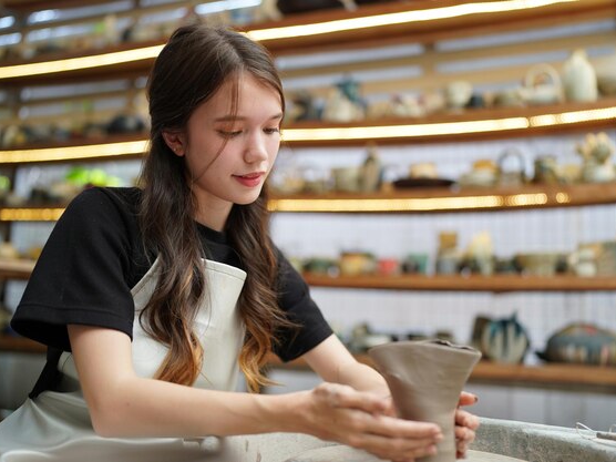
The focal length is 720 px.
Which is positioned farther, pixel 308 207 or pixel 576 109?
pixel 308 207

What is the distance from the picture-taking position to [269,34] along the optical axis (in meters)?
4.35

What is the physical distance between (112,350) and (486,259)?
301cm

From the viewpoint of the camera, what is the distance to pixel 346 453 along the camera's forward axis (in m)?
1.09

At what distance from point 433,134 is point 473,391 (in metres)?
1.41

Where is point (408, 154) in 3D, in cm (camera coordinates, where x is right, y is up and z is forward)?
(62, 48, 449)

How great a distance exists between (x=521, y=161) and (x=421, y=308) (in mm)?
1049

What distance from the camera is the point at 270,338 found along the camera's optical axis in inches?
57.2

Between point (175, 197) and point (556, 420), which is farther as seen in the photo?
point (556, 420)

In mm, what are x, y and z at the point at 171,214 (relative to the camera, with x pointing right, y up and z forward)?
(-242, 29, 1272)

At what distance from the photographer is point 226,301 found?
1315mm

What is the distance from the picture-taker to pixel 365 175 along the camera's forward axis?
408cm

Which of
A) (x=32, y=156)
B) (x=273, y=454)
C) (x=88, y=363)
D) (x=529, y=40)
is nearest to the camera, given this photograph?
(x=88, y=363)

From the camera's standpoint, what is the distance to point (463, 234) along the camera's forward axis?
4225mm

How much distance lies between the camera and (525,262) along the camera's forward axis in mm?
3677

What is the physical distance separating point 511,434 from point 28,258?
4.43 metres

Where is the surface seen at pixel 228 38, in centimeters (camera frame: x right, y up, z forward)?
(-14, 34, 127)

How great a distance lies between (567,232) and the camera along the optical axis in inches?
156

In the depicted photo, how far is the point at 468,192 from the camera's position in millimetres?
3768

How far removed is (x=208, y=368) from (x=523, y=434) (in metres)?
0.54

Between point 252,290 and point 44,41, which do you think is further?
point 44,41

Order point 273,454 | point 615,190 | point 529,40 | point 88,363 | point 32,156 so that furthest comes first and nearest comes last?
point 32,156
point 529,40
point 615,190
point 273,454
point 88,363

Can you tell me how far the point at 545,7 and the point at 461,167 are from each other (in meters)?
1.01
